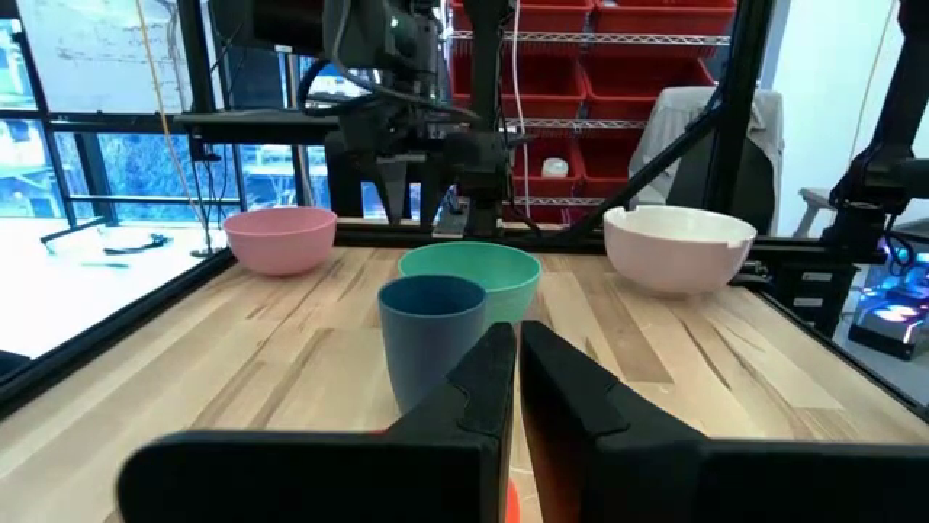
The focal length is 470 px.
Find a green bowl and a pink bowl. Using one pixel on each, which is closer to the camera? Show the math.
Green bowl: at (491, 263), depth ≈ 49.3 cm
Pink bowl: at (282, 238), depth ≈ 57.8 cm
Compare the depths: 49.3 < 57.8
Answer: green bowl
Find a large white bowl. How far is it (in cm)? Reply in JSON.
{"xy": [678, 247], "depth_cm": 53.7}
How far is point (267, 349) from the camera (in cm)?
46.2
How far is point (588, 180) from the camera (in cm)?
210.7
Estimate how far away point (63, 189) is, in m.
3.19
